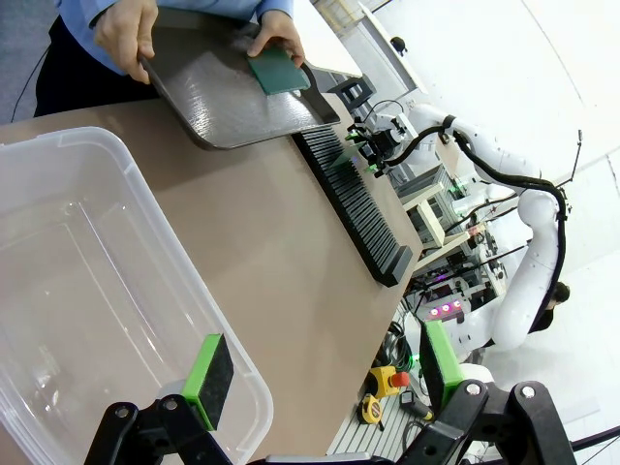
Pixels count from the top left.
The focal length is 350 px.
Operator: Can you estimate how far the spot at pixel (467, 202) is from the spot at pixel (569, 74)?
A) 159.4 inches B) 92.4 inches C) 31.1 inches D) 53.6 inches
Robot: B
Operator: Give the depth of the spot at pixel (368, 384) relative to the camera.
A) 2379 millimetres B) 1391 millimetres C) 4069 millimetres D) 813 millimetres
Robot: D
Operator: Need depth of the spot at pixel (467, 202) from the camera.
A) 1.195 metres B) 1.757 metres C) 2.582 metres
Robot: C
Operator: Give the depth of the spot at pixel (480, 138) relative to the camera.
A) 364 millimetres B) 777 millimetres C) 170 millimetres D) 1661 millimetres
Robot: B
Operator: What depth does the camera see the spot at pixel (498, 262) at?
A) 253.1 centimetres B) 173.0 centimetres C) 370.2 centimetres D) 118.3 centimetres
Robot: A
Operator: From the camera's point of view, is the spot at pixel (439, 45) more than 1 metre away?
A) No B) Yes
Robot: B
